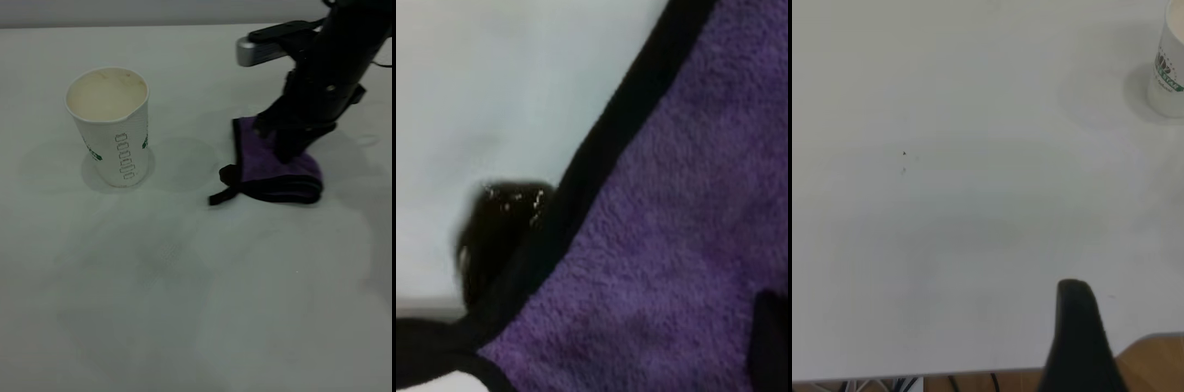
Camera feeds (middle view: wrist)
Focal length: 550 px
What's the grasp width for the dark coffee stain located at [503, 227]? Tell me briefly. 1.4 centimeters, roughly.
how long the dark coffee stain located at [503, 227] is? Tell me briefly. About 3.2 centimeters, I think.
